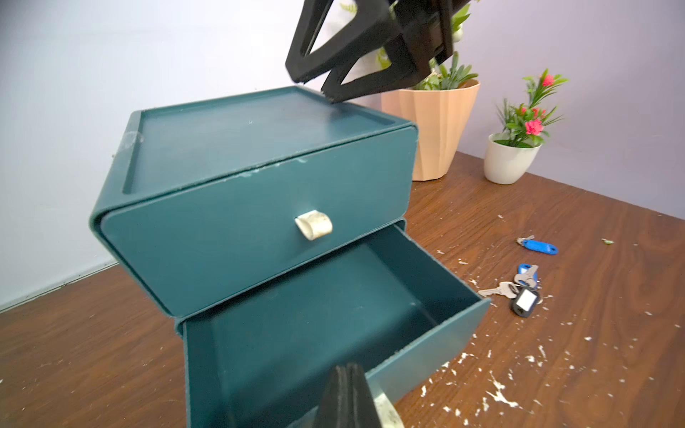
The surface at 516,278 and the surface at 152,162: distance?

42.8 cm

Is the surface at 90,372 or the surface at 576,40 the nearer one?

the surface at 90,372

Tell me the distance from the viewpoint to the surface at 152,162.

14.2 cm

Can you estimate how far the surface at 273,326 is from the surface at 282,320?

1.0 cm

